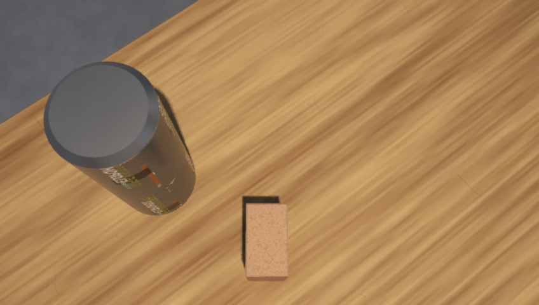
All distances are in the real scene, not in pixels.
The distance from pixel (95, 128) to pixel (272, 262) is 12 cm.
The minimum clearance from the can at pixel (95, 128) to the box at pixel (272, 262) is 4 cm.
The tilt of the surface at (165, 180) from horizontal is 90°.
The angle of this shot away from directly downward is 17°.
